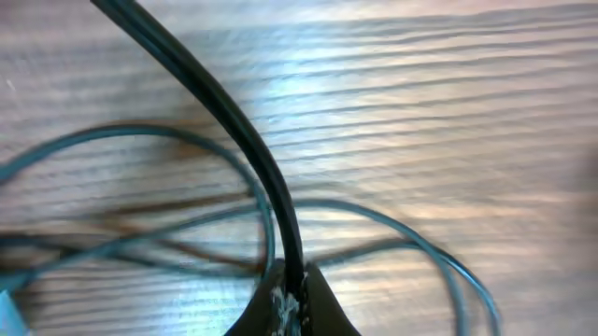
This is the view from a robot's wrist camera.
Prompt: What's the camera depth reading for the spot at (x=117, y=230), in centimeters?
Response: 13.0 cm

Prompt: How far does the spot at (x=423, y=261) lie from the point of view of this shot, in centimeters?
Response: 17.2 cm

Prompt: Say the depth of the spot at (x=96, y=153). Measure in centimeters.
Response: 12.3 cm

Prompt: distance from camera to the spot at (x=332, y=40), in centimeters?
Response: 13.8 cm

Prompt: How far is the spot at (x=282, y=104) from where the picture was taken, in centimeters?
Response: 13.8 cm

